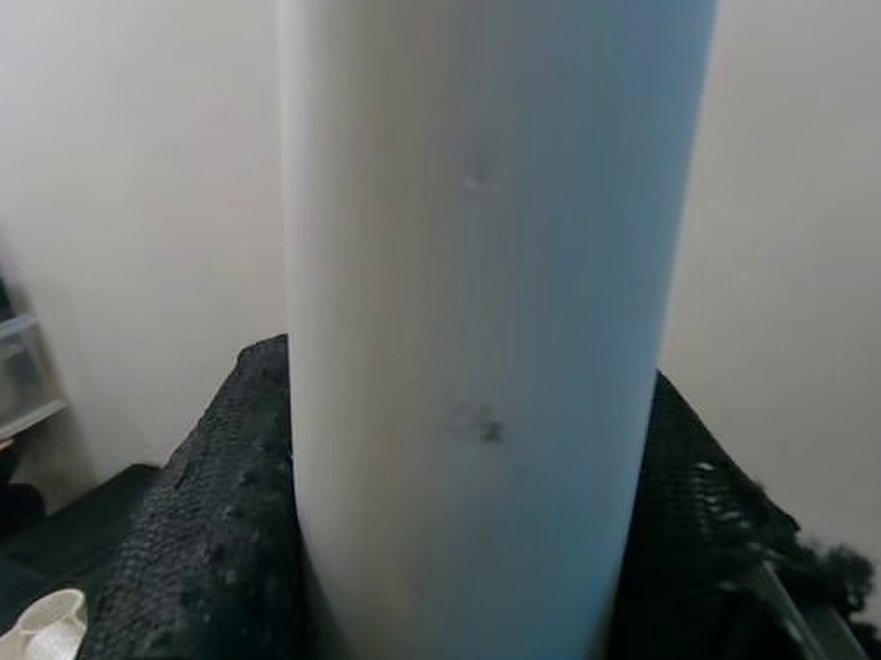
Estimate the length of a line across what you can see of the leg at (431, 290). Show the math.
Actual size ≈ 3.2 cm
Endpoints: (288, 290), (668, 290)
Size in the image = 668 - 288 = 380 px
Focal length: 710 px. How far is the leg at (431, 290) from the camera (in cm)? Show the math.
Distance from the camera = focal length * actual size / size in the image = 710 * 3.2 / 380 = 6.0 cm
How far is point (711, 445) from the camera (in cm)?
6.7
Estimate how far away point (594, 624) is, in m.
0.062
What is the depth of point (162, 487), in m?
0.063
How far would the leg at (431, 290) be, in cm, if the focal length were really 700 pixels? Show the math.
Distance from the camera = focal length * actual size / size in the image = 700 * 3.2 / 380 = 5.9 cm
